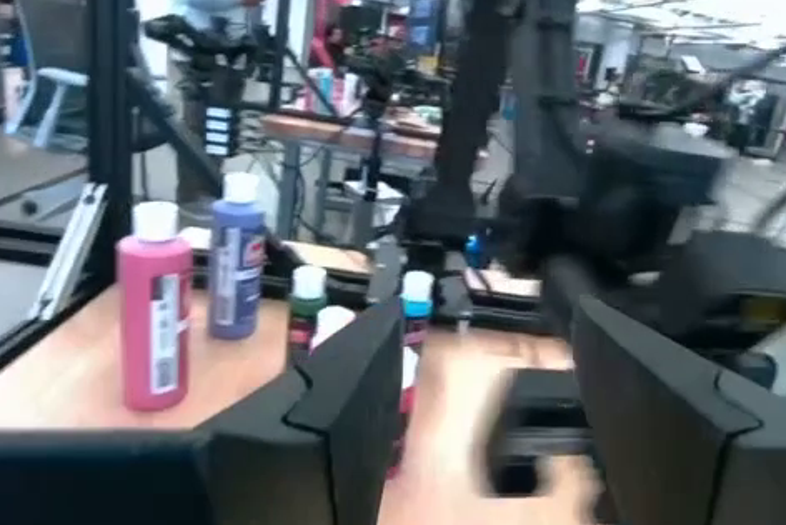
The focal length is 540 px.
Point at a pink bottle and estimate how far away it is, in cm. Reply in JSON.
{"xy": [155, 265], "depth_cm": 38.9}
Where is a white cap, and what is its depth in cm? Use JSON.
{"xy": [152, 214], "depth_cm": 39.4}
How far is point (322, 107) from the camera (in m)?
2.008
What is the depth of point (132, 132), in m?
0.578
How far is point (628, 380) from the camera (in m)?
0.081
